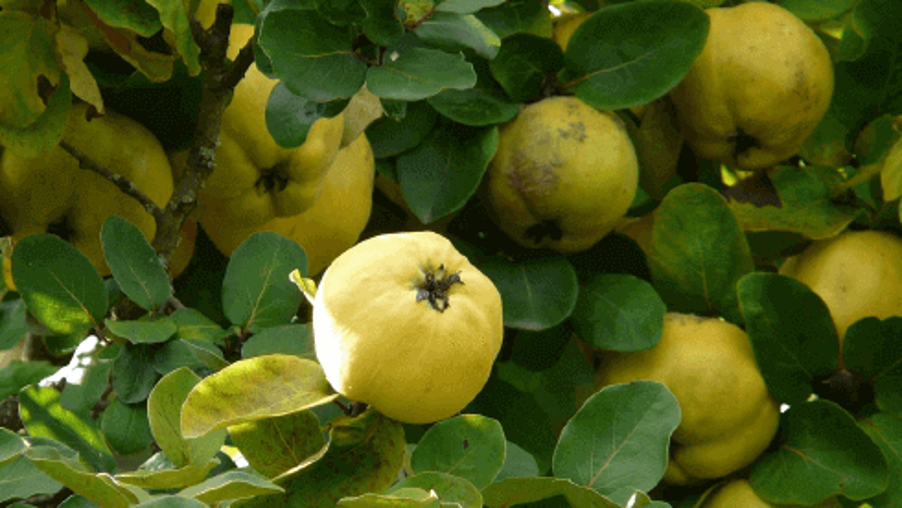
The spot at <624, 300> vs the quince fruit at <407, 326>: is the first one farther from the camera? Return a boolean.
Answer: True
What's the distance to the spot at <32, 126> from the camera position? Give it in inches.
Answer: 34.0 inches.
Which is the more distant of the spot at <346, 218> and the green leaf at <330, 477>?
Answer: The spot at <346, 218>.
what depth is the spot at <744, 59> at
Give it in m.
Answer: 1.045 metres.
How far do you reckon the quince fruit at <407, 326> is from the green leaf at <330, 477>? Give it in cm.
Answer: 7.5 centimetres.
